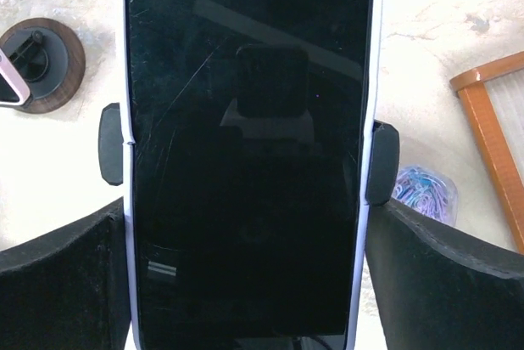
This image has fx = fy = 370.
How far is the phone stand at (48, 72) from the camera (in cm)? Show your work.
Actual size ≈ 9.0 cm
Edge pixels: (33, 18), (58, 108)
Size in pixels = √((58 - 33)² + (108 - 18)²) = 93 px
Distance = focal length · actual size / size in pixels = 370 · 9.0 / 93 = 35.8 cm
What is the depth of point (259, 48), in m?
0.10
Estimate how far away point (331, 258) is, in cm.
11.5
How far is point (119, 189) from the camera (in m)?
0.34
